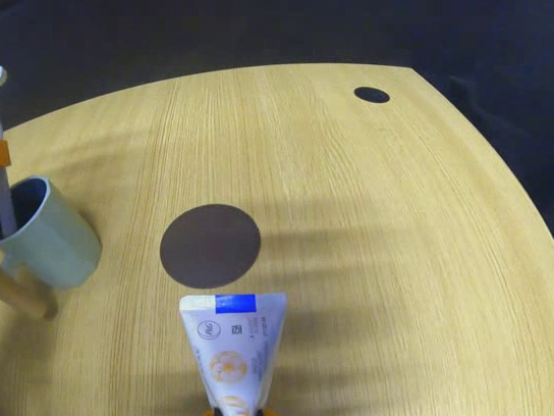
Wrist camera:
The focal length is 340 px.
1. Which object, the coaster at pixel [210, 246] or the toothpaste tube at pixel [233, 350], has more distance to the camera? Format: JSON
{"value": "coaster"}
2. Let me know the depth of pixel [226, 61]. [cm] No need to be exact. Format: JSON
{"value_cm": 51}
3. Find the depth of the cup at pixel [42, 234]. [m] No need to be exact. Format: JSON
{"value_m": 0.20}
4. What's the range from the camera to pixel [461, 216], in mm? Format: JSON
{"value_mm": 294}
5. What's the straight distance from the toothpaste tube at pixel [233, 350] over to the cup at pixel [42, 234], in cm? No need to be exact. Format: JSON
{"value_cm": 19}
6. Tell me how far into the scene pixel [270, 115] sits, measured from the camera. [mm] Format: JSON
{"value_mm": 419}
